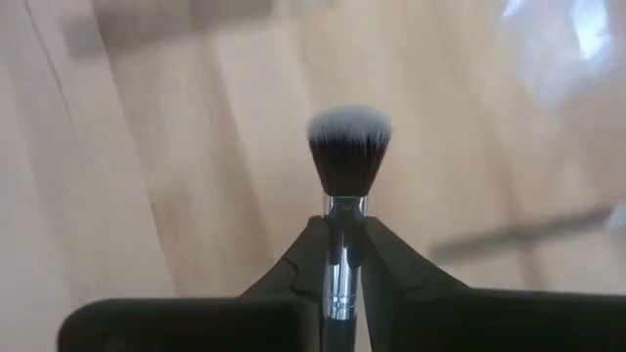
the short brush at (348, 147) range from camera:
9.1 centimetres
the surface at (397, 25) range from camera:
18.0 centimetres
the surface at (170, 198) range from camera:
15.8 centimetres
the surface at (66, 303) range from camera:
14.9 centimetres
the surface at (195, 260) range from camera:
15.7 centimetres
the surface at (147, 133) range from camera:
15.9 centimetres
